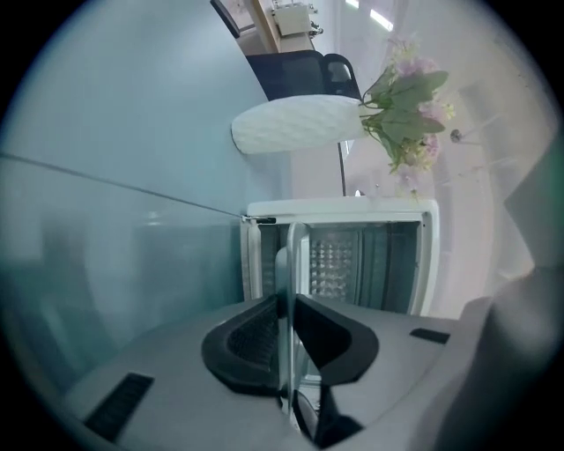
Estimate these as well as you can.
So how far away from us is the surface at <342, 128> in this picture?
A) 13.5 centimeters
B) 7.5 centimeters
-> A) 13.5 centimeters
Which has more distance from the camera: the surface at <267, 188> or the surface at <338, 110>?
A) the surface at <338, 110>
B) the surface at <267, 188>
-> B) the surface at <267, 188>
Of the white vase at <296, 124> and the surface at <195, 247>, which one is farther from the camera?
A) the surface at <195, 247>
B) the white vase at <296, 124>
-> B) the white vase at <296, 124>
